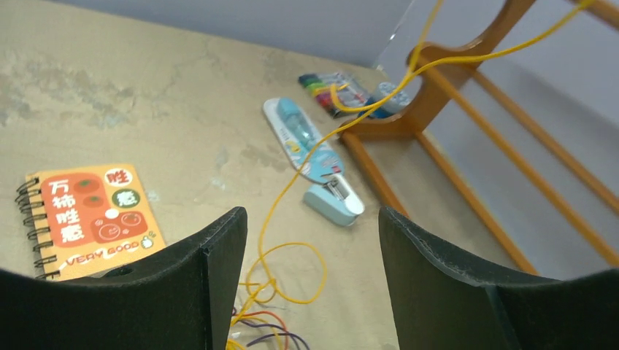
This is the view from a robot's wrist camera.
**How far laterally do the gripper fingers have to travel to be aligned with the blue stapler at (x=331, y=198)? No need to be exact.**
right by 2 cm

**whats the distance to the orange spiral notebook from the gripper fingers
No need to be exact.**
21 cm

**How far forward is the blue stapler at (x=331, y=198), measured from the fingertips along where the gripper points? No need to be exact.**
13 cm

